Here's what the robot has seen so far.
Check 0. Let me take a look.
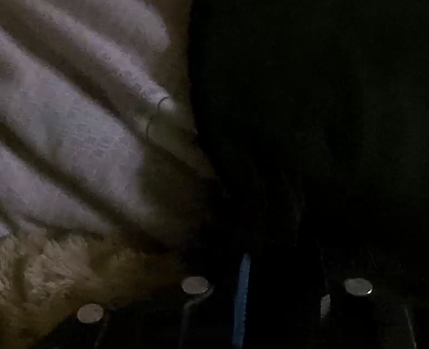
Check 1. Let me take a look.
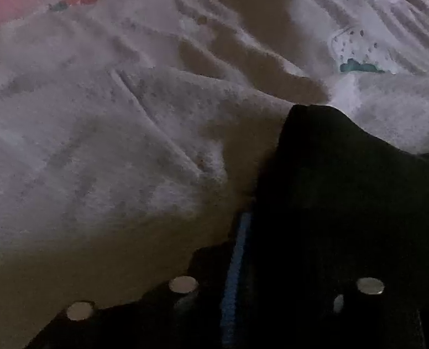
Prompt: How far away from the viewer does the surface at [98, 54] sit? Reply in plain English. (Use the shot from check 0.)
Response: 118 millimetres or so.

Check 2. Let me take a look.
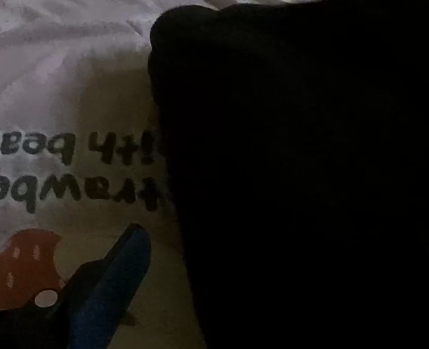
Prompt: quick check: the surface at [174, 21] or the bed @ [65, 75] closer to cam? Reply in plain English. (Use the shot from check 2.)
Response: The surface at [174, 21] is nearer the lens.

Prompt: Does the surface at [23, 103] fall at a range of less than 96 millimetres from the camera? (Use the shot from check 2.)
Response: Nope

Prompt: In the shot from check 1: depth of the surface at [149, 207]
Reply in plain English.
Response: The depth is 149 millimetres.

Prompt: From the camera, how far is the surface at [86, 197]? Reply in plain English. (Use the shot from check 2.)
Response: I'd estimate 183 millimetres.

